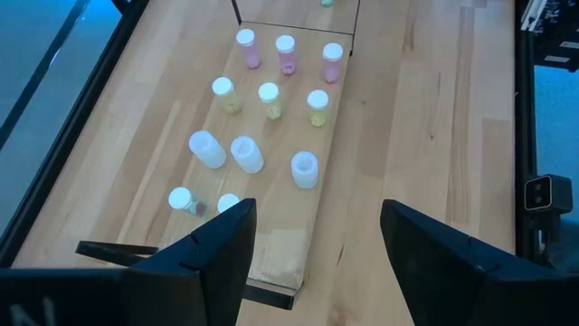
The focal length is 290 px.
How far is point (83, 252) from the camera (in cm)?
25.8
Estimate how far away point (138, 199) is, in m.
0.463
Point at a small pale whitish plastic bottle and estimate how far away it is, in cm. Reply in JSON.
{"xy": [223, 89], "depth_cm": 39.7}
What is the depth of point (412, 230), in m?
0.082
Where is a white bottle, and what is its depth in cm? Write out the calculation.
Pixel: (205, 148)
Edges: (199, 158), (216, 140)
Apparent span = √((216 − 199)² + (158 − 140)²) = 25 px
Real span ≈ 3.3 cm
Depth = focal length × real span ÷ apparent span = 290 × 3.3 ÷ 25 = 38.3 cm
